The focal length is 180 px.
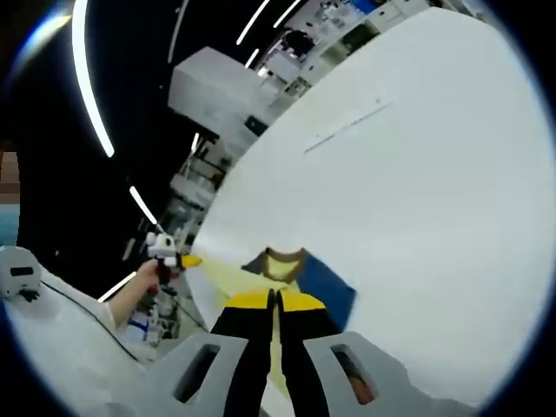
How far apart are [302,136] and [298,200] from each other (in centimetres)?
28.0

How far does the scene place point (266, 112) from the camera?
8.683ft

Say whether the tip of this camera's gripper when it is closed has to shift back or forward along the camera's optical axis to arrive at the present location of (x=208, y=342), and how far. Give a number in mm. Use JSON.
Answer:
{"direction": "back", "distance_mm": 75}

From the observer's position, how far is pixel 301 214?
366 mm

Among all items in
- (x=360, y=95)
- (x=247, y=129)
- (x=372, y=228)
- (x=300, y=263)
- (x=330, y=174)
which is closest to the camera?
(x=372, y=228)

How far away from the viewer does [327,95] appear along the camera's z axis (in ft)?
1.905

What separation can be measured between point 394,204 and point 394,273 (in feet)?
0.276

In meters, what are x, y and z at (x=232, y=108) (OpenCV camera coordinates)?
(-0.704, -1.663, 2.663)

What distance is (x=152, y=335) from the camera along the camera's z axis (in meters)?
3.895

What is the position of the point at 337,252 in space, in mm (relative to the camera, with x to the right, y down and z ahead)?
(85, 60, 239)

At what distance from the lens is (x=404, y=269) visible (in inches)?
5.71

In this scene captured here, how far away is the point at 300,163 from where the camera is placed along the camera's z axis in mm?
490

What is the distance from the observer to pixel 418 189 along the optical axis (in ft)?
0.549

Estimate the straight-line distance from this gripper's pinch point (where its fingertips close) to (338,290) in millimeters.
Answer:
103

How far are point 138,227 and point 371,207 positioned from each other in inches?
267.19

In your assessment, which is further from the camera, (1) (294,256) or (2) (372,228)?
(1) (294,256)

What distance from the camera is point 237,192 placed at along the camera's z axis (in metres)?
1.014

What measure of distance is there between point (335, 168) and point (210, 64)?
340.1 cm

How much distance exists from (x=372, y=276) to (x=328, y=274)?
0.206 ft

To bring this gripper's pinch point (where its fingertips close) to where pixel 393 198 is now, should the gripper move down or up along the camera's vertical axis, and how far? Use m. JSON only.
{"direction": "up", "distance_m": 0.068}

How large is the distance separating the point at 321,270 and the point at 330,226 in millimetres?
73

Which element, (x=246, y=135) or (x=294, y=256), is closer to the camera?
(x=294, y=256)

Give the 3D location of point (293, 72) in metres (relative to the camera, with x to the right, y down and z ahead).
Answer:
(0.233, -1.765, 1.902)

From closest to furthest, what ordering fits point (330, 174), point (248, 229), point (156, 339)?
point (330, 174)
point (248, 229)
point (156, 339)

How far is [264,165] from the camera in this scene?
79.8cm

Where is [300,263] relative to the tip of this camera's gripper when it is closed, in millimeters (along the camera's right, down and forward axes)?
(28, 32, 155)
